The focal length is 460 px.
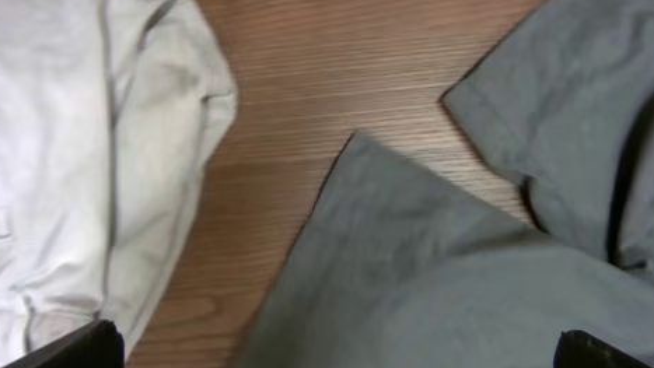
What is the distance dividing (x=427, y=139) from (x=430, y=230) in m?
0.062

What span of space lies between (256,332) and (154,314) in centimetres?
7.1

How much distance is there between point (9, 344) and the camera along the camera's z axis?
28.3cm

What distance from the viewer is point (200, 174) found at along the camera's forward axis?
30.5cm

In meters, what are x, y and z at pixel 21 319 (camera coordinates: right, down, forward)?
(-0.186, 0.083, 0.280)

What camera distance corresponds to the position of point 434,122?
0.310m

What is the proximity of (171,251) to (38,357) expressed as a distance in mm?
232

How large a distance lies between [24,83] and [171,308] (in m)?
0.166

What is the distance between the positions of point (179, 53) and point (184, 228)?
0.113 m

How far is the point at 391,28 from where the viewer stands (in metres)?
0.313

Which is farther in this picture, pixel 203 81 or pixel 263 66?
pixel 263 66

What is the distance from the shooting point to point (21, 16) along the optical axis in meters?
0.275

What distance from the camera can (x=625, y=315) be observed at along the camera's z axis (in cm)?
30.1

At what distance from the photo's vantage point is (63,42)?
10.83 inches

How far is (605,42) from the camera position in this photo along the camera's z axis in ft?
1.007

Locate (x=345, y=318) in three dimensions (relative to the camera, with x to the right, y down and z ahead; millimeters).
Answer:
(13, 91, 308)

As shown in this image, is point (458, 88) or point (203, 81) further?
point (458, 88)

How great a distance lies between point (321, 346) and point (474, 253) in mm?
121

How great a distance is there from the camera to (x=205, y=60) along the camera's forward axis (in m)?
0.292

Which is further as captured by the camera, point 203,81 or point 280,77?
point 280,77

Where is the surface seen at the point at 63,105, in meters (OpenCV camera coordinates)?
(-0.154, -0.046, 0.271)
